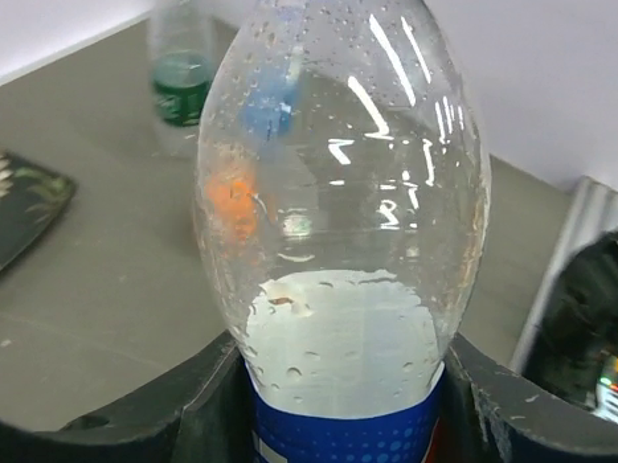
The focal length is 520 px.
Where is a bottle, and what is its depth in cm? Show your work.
Location: (179, 24)
Edges: (150, 55), (212, 53)
Span in the image = √((212 − 150)² + (55 − 53)²) = 62 px
Real span ≈ 6.3 cm
Distance from the camera = focal length × real span ÷ span in the image = 520 × 6.3 ÷ 62 = 52.8 cm
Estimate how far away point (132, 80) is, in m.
0.712
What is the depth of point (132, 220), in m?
0.560
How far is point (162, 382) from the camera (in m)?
0.093
